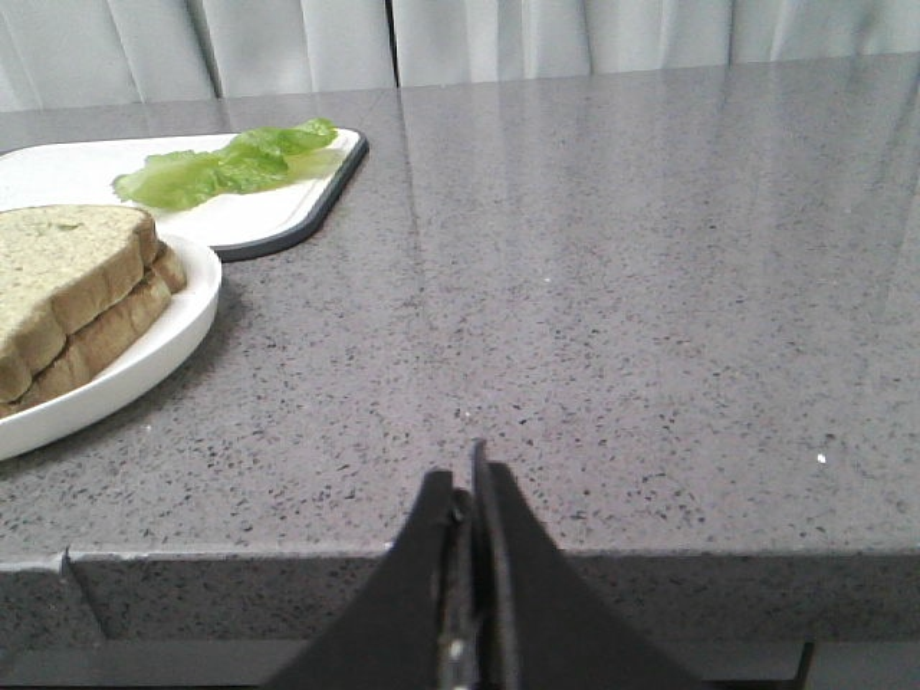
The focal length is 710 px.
As a diptych made by cutting this image in two, which panel omits the lettuce, left or right?
Right
To reach the plate at x=174, y=337 from the image centre, should the gripper move away from or towards the image's left edge?
Towards
On which side should I place a label so it sits over the lettuce, right or left?
Left
Would the test x < width / 2 evaluate to true for the plate at x=174, y=337?
Yes
